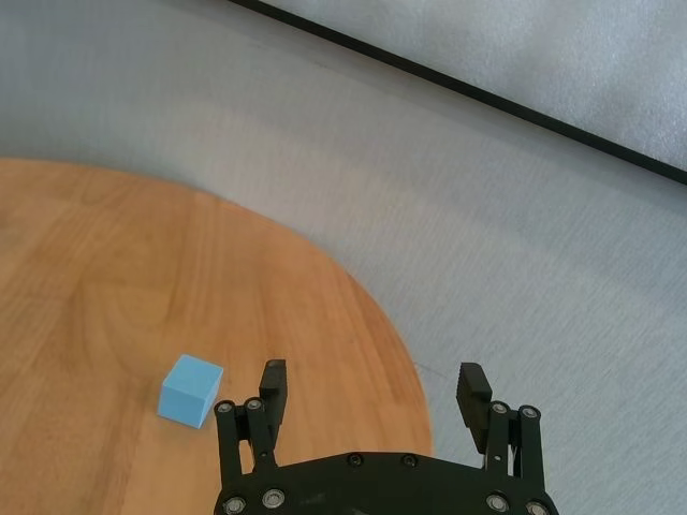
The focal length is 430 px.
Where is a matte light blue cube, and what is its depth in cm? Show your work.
Pixel: (191, 383)
Edges: (178, 420), (199, 360)
Span in the image = sqrt((199 - 178)^2 + (420 - 360)^2) = 64 px
Real span: about 4.1 cm
Distance = focal length * real span / span in the image = 430 * 4.1 / 64 = 27.5 cm
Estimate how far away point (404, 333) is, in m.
0.599
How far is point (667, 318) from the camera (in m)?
0.496
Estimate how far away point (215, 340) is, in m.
0.355
